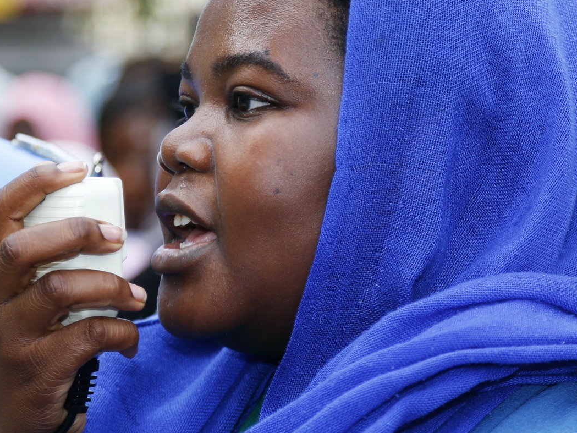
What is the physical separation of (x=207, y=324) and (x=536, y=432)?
38 centimetres

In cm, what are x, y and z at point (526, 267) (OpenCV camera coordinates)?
(26, 6, 108)

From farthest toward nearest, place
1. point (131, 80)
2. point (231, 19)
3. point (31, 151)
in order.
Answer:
point (131, 80)
point (31, 151)
point (231, 19)

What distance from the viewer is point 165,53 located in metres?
11.2

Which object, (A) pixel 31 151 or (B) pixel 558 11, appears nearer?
(B) pixel 558 11

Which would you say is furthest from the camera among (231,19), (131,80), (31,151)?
(131,80)

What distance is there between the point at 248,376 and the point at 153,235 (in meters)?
2.74

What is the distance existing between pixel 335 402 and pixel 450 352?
0.13 m

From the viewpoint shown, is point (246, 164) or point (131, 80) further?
point (131, 80)

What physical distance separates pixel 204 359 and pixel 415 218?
19.9 inches

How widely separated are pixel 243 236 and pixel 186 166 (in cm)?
12

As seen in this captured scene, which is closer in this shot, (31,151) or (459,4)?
(459,4)

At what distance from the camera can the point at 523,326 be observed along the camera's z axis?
3.26ft

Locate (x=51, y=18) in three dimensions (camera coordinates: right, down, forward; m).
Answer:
(-5.46, -4.57, 21.82)

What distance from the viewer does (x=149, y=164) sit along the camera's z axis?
4.22m

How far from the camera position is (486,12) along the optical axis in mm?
1095

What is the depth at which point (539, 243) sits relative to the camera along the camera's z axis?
1074 millimetres

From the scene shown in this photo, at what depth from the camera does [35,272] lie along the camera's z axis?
1.15 metres

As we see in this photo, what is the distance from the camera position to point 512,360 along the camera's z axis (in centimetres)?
97

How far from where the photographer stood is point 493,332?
3.23 feet

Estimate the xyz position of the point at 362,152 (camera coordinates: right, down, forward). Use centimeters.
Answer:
(8, -7, 108)

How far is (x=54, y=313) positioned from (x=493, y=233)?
51cm

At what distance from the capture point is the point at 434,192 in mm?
1083
